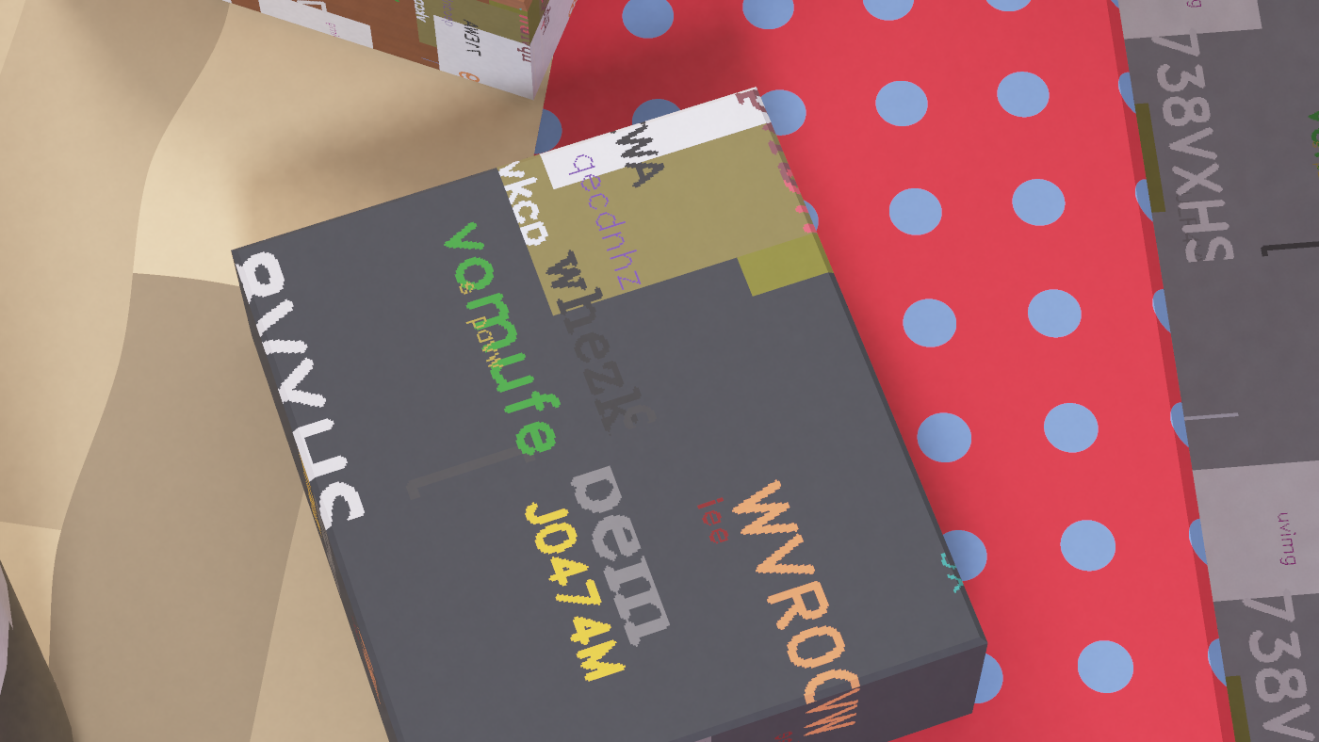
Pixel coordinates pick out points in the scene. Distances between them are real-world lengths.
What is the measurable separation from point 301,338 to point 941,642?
0.293 ft

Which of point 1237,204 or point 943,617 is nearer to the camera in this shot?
point 943,617

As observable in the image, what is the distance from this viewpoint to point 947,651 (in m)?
0.44

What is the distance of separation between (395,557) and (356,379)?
0.98 inches

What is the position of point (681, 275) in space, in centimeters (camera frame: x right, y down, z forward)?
(0.3, -1.2, 46.2)

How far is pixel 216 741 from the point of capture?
46.5cm

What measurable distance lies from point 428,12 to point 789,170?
0.188 feet

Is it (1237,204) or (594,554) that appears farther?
(1237,204)

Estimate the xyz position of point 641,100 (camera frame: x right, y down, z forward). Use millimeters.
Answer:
(-3, -38, 504)

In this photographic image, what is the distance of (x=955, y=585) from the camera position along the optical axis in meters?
0.44

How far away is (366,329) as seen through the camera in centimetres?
45.9

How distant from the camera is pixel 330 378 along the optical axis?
1.497 feet

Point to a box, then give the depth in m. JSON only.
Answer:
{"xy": [610, 454], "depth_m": 0.452}

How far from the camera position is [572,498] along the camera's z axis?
0.45m

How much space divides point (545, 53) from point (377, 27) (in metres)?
0.02

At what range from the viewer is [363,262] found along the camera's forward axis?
0.46m

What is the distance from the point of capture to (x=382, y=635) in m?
0.44

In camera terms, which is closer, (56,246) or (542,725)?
(542,725)
